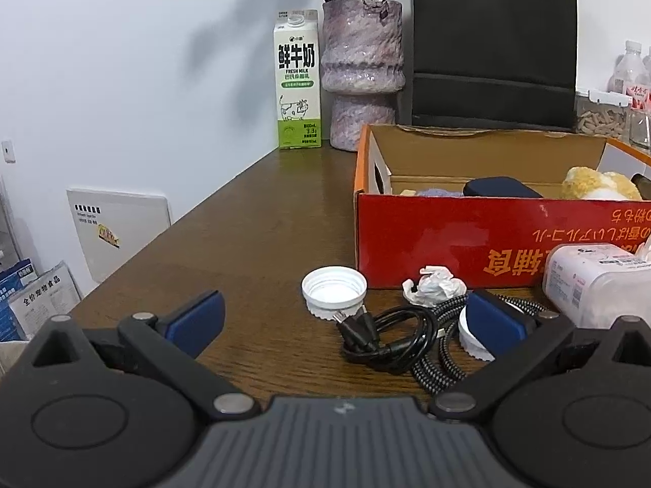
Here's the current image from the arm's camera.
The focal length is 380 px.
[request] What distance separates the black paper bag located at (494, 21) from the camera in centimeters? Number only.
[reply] 48.6
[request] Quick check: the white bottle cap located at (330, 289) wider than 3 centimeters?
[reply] yes
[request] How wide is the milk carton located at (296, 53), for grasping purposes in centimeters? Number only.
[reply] 7.1
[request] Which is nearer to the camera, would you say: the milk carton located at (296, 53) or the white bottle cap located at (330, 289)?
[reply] white bottle cap
